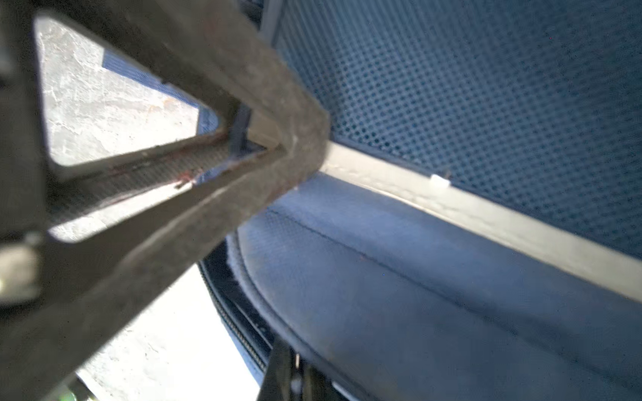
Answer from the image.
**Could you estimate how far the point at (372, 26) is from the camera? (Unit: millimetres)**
About 66 mm.

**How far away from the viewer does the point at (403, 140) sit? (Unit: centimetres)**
Its depth is about 6.7 cm.

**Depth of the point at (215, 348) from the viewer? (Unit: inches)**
Its depth is about 7.5 in.

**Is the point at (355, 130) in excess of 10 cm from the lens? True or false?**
false

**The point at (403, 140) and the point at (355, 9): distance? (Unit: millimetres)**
That's roughly 34 mm.

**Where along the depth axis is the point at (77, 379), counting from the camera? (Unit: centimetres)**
21.8 cm or so.

